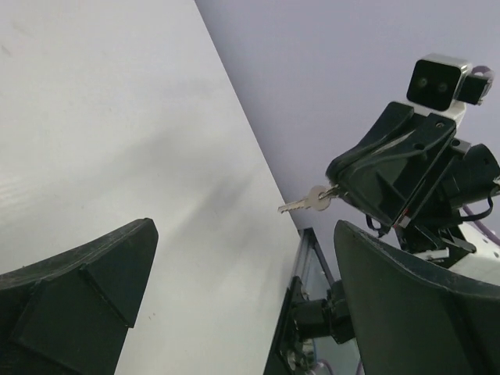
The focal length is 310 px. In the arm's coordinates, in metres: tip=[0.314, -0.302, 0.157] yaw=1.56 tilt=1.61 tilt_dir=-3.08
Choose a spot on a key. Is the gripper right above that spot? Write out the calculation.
Key: pixel (320, 195)
Going straight down, the gripper lands at: (49, 289)
Gap right in the picture ≈ 0.056 m
Gap up in the picture ≈ 0.055 m
Picture right, in the arm's axes = (cos(yaw), sin(yaw)) = (cos(1.56), sin(1.56)) = (0.011, 1.000)
Picture up, in the arm's axes = (-sin(yaw), cos(yaw)) = (-1.000, 0.011)
Move = gap right × picture right + gap up × picture up = 0.056 × (0.011, 1.000) + 0.055 × (-1.000, 0.011) = (-0.054, 0.057) m
Target = tip + move = (0.314, -0.302) + (-0.054, 0.057) = (0.260, -0.245) m
Length of the move = √((-0.054)² + 0.057²) = 0.079 m
Lined up (within 0.02 m)? 0.079 ≥ 0.02, so no
